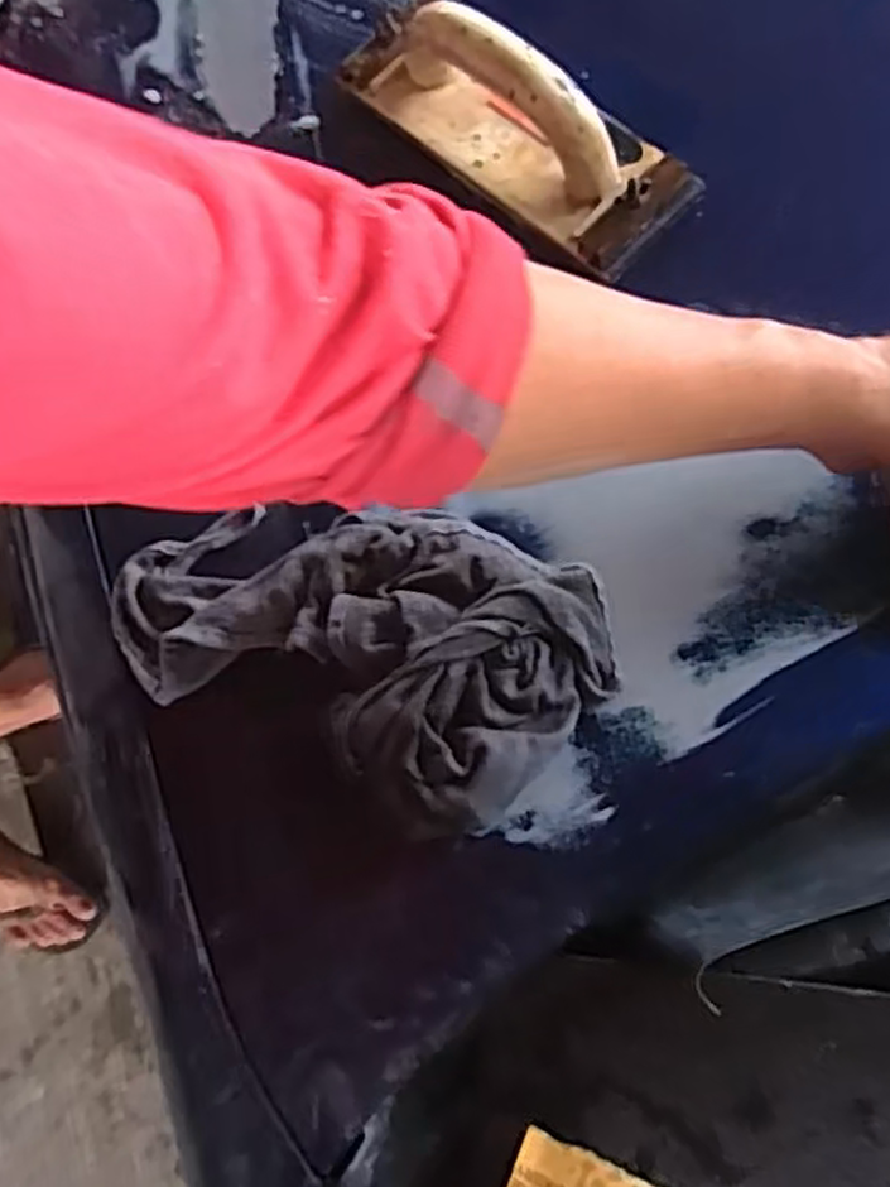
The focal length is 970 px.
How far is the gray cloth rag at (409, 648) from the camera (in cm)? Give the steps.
Edge pixels: (144, 547), (556, 755)
Real size ≈ 23.0 cm
Size in the image = √((556 - 144)² + (755 - 547)²) = 462 px
Depth = focal length × real size / size in the image = 970 × 23.0 / 462 = 48.3 cm
